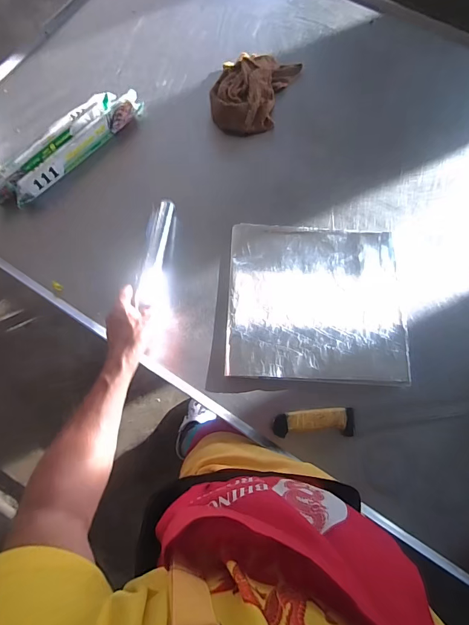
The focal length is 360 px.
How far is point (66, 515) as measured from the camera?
37.9cm

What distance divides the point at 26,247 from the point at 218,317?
18.30 inches

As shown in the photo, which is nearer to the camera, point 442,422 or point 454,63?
point 442,422

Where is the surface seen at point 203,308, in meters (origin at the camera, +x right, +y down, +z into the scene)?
(-0.061, -0.008, 0.705)

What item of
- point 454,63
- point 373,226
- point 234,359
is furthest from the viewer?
point 454,63

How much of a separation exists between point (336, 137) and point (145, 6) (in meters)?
0.615

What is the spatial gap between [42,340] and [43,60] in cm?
103.1

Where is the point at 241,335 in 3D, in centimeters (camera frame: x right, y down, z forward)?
(1.3, 4.3, 67.6)

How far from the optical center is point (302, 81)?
848mm

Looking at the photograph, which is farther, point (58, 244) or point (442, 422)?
point (58, 244)

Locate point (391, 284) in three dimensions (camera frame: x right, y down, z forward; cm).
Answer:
(31.0, -5.4, 71.1)

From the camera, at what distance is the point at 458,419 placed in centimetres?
68.5

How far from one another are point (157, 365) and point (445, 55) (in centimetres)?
98.0

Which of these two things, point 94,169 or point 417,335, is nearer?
point 417,335

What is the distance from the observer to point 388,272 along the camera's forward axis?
0.718 m

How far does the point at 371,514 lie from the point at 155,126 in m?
0.905

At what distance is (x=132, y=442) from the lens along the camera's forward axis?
138.2 centimetres

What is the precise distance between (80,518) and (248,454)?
0.253m

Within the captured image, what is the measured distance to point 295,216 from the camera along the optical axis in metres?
0.774

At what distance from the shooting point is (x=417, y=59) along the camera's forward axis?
85.1 centimetres

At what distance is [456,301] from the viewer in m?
0.705

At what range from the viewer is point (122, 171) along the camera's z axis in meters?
0.806

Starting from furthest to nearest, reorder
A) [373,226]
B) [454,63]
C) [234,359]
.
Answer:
1. [454,63]
2. [373,226]
3. [234,359]
